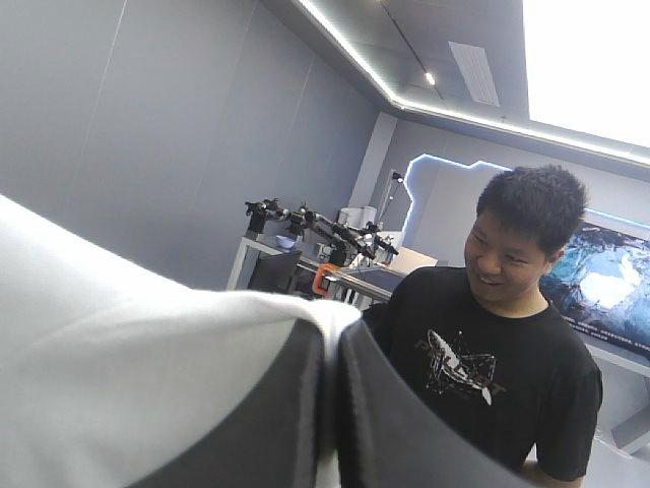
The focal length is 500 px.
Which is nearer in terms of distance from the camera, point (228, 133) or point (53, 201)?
point (53, 201)

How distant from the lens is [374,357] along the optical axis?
0.319 feet

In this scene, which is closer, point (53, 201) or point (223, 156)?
point (53, 201)

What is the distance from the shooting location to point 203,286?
13.421 ft

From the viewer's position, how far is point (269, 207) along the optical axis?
3.252 m

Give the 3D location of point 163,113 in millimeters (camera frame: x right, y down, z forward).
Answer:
(-990, -659, 3110)

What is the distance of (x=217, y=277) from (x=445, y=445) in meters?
4.264

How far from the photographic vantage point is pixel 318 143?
4.902 metres

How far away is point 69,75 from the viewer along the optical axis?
252.2 cm

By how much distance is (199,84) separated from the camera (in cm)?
328.6

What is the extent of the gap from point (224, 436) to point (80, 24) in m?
2.864

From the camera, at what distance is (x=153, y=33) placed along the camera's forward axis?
2857 millimetres

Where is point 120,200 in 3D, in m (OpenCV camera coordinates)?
(-1.231, -0.118, 3.058)

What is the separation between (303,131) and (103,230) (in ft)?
6.970

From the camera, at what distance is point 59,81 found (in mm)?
2486

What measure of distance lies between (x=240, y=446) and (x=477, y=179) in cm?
579.1

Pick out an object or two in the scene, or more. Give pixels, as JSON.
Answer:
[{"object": "T-shirt", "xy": [122, 357]}]

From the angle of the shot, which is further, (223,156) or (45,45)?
(223,156)
